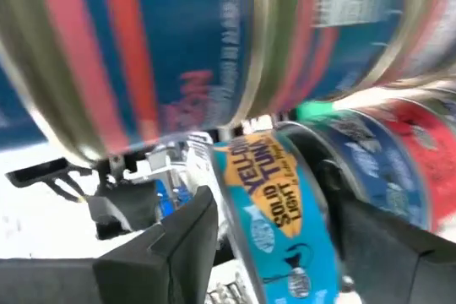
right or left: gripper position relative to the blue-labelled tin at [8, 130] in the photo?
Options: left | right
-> right
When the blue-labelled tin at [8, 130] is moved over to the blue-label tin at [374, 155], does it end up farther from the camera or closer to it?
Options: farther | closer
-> farther
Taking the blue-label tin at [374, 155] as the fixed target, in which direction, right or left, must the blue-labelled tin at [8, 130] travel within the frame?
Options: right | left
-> right
